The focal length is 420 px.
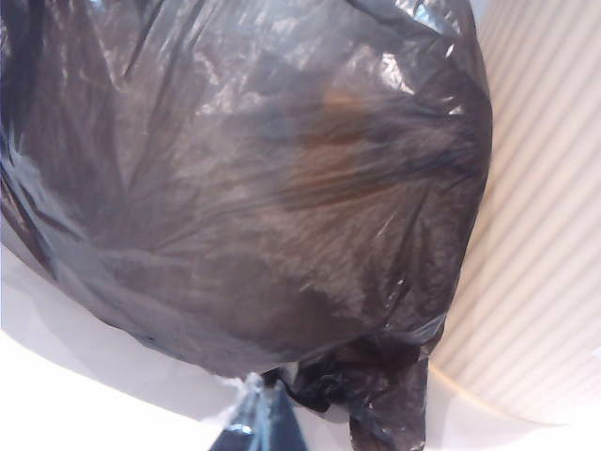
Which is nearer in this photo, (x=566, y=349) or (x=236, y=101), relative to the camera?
(x=236, y=101)

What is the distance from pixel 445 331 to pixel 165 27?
0.216 m

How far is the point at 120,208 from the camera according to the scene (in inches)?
6.68

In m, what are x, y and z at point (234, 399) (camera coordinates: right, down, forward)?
(-0.038, 0.088, 0.218)

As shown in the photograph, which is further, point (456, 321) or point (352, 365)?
point (456, 321)

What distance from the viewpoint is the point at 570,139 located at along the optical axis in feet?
0.587

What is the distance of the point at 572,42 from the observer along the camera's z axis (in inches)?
6.71

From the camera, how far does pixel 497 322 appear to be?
0.761ft

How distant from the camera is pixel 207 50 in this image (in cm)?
16.3

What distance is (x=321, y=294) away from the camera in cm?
17.6

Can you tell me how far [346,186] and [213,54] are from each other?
7.2 centimetres

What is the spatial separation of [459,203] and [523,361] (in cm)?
11.0

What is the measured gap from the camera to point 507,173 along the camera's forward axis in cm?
20.2

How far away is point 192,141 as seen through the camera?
0.165 metres

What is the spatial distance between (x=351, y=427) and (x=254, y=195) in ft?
0.399

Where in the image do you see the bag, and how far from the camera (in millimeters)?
(254, 178), 167 millimeters

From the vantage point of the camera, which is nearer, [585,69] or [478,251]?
[585,69]

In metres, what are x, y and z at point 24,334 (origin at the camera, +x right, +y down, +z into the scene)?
(-0.139, 0.053, 0.210)
